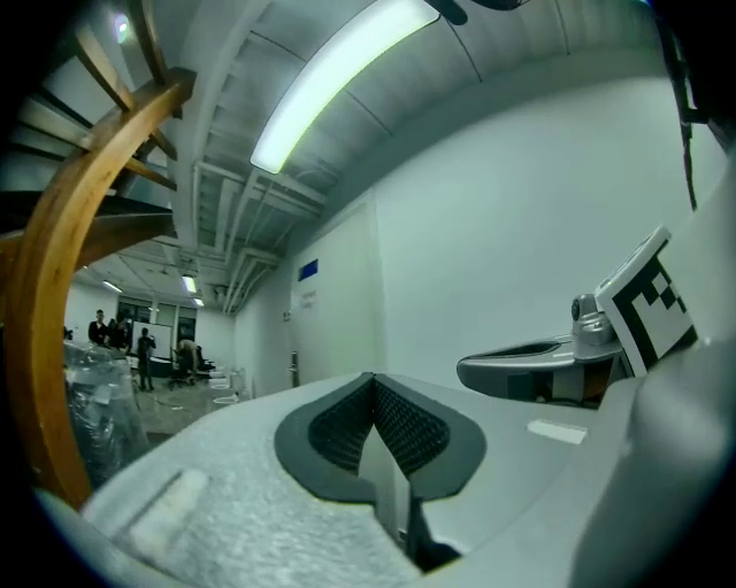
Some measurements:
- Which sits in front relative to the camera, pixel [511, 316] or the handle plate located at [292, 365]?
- pixel [511, 316]
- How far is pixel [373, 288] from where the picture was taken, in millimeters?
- ~819 millimeters
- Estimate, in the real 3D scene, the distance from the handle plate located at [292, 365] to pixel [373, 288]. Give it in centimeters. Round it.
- ~92 centimeters
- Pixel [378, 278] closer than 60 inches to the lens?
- yes
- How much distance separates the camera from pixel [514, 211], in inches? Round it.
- ~18 inches
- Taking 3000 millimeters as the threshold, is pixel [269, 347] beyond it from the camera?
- no
